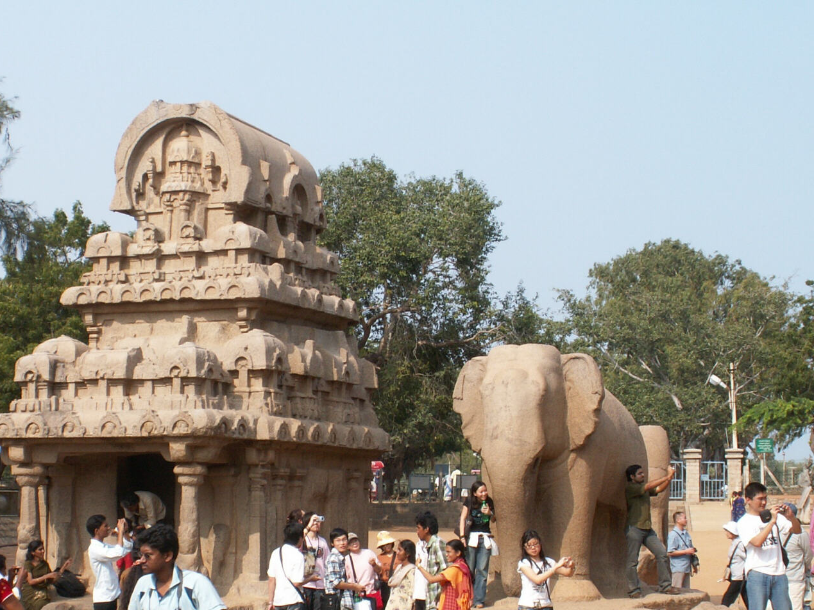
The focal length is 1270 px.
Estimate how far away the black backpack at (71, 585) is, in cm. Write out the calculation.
Edges: (53, 584), (84, 584)
Actual size: about 32.1 cm
Size in pixels = 84 - 53 = 31 px
Distance = focal length * actual size / size in pixels = 1270 * 32.1 / 31 = 1315.1 cm
